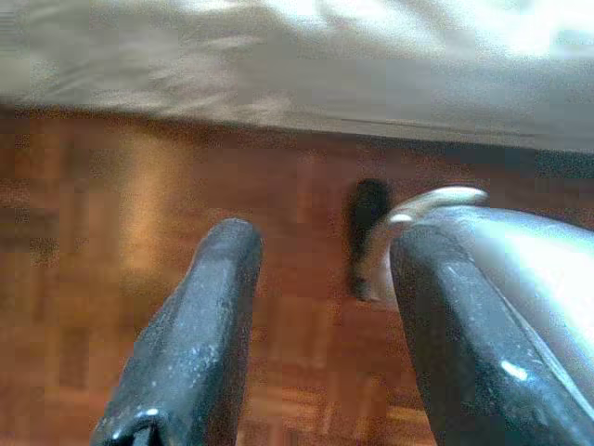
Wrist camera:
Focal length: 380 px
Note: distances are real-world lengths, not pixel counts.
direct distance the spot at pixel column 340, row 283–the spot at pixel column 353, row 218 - 11.8 centimetres
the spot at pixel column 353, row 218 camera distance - 63.8 centimetres
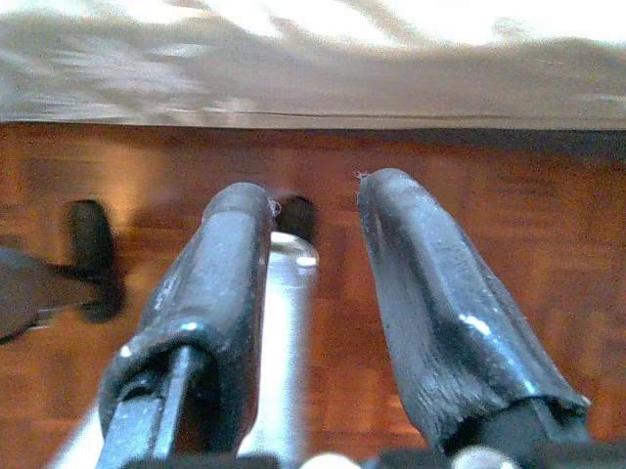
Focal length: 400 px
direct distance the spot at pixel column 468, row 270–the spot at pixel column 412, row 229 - 1.2 centimetres
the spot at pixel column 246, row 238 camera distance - 6.9 centimetres
